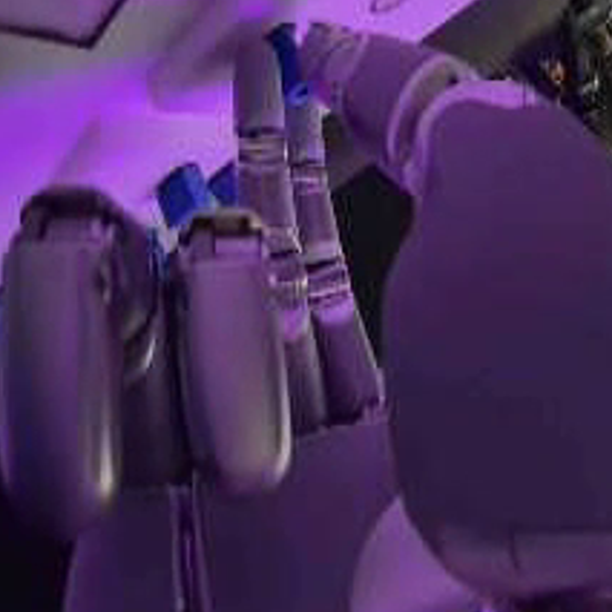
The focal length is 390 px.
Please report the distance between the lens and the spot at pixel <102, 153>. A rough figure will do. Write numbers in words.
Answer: Thirteen centimetres.
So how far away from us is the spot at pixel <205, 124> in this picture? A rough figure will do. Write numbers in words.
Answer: Fifteen centimetres.
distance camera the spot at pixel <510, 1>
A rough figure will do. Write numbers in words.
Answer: Twenty-three centimetres.
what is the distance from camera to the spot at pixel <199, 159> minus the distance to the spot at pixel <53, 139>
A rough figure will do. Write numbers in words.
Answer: Seven centimetres.
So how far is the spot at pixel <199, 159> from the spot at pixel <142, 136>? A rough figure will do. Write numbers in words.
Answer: Five centimetres.
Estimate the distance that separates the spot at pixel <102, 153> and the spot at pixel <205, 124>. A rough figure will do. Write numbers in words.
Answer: Four centimetres.
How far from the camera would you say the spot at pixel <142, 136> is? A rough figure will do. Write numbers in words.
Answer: Thirteen centimetres.
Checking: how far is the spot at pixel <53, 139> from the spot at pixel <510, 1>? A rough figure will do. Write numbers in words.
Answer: Thirty-one centimetres.
